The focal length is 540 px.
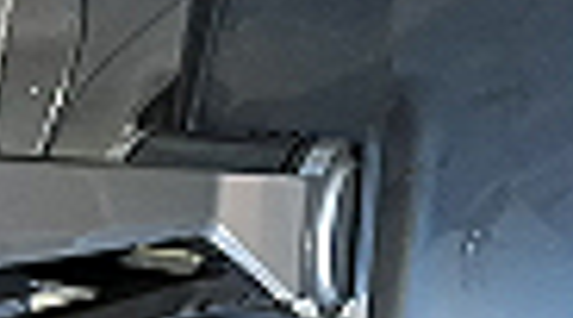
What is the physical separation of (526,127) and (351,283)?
162 mm

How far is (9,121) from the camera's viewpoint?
57.0 centimetres

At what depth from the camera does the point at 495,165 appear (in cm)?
37.2

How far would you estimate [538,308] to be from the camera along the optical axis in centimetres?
34.7

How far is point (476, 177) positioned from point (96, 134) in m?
0.343

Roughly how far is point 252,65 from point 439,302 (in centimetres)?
26.2

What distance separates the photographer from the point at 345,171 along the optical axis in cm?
35.4

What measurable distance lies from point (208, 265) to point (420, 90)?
0.214m

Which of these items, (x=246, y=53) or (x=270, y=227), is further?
(x=246, y=53)

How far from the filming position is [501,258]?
360mm

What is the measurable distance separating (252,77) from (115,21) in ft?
0.492

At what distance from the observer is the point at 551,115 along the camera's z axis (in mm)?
364

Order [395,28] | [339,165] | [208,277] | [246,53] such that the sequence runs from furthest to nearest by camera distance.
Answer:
[246,53]
[395,28]
[339,165]
[208,277]

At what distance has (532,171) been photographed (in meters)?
0.363

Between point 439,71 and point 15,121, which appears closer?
point 439,71

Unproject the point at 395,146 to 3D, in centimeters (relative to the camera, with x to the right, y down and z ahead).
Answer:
(8.1, -0.9, 39.8)

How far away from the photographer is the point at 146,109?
1.615 ft

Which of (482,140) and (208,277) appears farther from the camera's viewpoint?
(482,140)

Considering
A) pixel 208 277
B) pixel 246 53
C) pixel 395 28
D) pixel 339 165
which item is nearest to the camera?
pixel 208 277

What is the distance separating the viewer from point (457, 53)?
15.65 inches

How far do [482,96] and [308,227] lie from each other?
0.538 ft

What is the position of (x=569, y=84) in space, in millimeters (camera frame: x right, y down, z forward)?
(194, -51, 363)

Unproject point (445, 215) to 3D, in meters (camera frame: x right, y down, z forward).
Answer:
(0.113, 0.040, 0.378)
